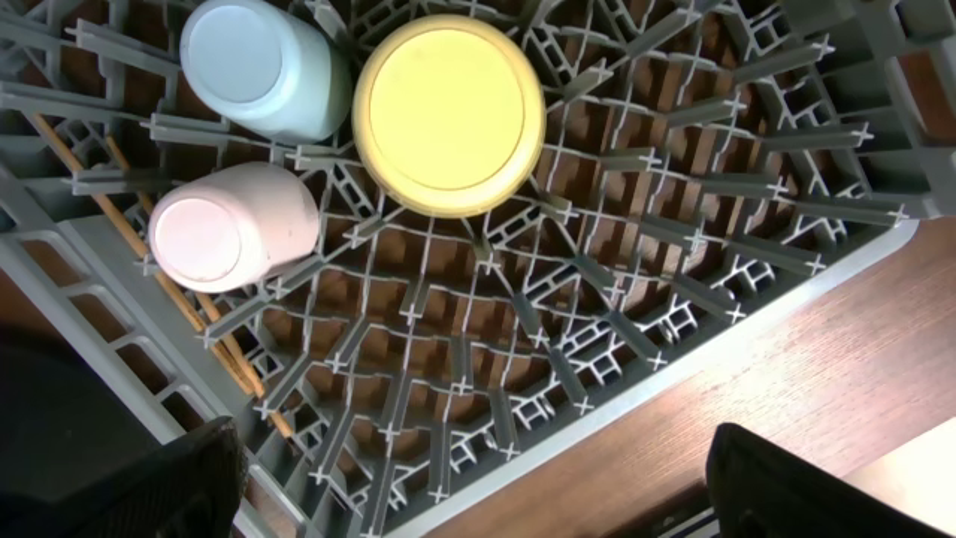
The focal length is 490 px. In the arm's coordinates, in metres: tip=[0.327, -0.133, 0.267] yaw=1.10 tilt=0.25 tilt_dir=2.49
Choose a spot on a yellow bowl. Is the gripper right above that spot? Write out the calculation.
Yellow bowl: pixel (450, 99)
Where the gripper would land: (459, 248)
Gap right in the image: about -0.005 m
Gap up in the image: about 0.092 m
Image right, in the arm's axes = (cos(yaw), sin(yaw)) = (cos(1.10), sin(1.10)) = (0.454, 0.891)
Image up, in the arm's axes = (-sin(yaw), cos(yaw)) = (-0.891, 0.454)
Move = gap right * image right + gap up * image up = -0.005 * (0.454, 0.891) + 0.092 * (-0.891, 0.454) = (-0.084, 0.037) m
Target = tip + move = (0.327, -0.133) + (-0.084, 0.037) = (0.243, -0.096) m
Length of the move = sqrt((-0.084)^2 + 0.037^2) = 0.092 m
Lined up (within 0.02 m)? 0.092 >= 0.02, so no
